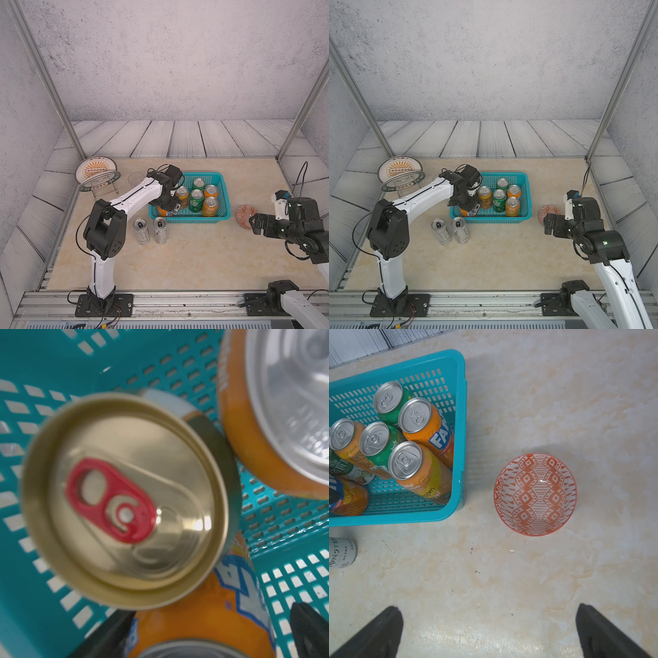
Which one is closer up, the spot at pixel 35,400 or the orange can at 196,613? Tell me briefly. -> The orange can at 196,613 is closer.
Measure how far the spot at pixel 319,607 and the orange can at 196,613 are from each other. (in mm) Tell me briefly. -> Somewhere around 110 millimetres.
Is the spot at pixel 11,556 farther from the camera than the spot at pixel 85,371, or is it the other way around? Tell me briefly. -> I think the spot at pixel 85,371.
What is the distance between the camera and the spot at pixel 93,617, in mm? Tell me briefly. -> That's 107 millimetres.
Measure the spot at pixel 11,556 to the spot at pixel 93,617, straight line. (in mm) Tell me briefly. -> About 47 millimetres apart.
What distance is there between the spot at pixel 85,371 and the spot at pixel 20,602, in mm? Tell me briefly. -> About 132 millimetres.
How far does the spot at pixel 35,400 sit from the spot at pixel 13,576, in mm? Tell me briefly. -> They're about 91 millimetres apart.
